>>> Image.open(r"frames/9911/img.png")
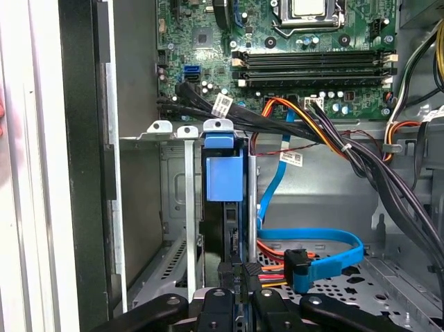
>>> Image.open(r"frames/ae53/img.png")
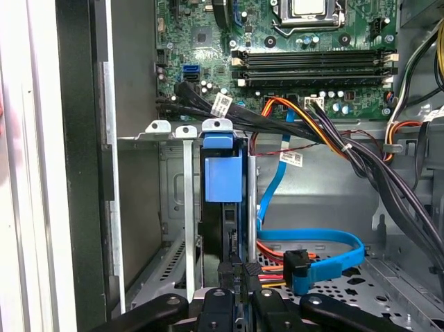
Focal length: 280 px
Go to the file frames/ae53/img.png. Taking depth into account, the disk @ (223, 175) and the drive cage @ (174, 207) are 7 inches apart.
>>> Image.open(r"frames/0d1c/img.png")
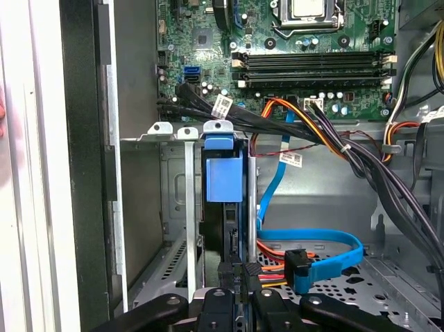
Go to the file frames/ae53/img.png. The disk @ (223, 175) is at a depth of 6 inches.
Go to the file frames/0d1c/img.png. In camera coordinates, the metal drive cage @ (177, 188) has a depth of 13 inches.
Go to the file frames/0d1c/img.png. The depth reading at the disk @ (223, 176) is 6 inches.
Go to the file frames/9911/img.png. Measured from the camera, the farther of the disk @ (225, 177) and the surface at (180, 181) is the surface at (180, 181).
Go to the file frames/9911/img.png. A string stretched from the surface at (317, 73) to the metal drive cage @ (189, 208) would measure 8 inches.
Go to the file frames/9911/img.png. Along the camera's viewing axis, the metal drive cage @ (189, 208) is 7 inches out.
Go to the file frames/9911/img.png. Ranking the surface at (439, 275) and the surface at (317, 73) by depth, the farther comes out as the surface at (317, 73).
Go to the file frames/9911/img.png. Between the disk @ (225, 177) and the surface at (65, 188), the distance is 10 inches.
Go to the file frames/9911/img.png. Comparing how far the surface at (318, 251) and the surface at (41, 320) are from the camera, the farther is the surface at (41, 320).
